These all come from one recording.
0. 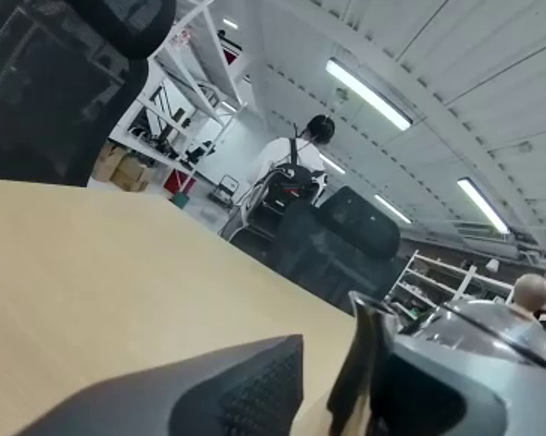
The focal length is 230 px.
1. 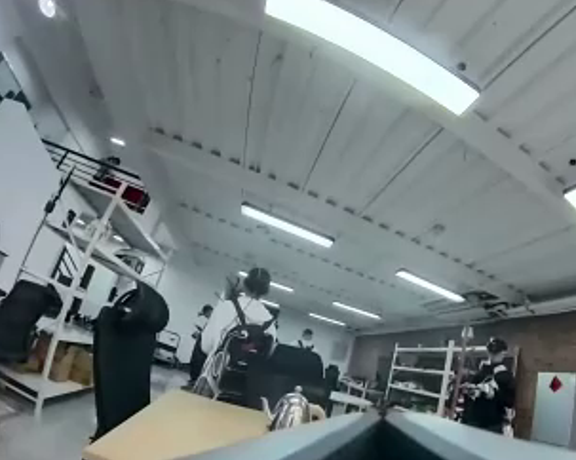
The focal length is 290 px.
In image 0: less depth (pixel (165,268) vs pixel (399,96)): pixel (165,268)
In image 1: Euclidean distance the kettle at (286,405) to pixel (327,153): 162 cm
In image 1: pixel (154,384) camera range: 390 cm
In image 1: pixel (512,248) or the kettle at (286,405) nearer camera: the kettle at (286,405)
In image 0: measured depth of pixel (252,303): 33 cm
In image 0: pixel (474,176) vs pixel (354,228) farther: pixel (474,176)
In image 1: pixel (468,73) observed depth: 105 cm
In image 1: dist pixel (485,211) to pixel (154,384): 466 cm
